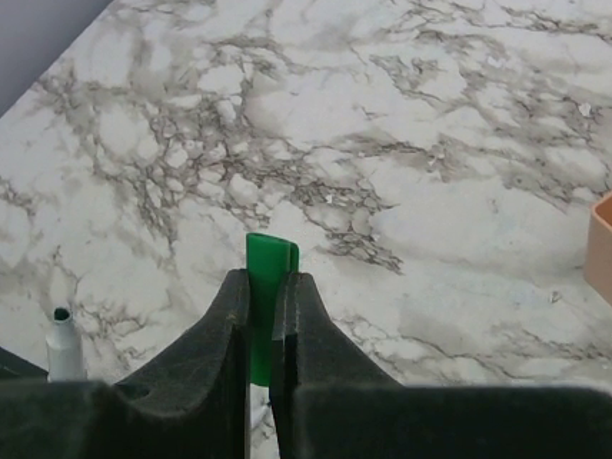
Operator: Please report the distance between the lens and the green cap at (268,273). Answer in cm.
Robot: 14.5 cm.
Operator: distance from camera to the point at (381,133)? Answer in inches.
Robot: 18.7 in.
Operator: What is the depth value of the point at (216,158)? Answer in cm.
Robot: 52.8 cm.
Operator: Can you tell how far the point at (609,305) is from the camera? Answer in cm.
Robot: 35.3 cm.
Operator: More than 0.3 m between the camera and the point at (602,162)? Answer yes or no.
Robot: Yes.
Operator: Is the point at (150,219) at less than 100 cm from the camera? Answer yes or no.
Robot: Yes.
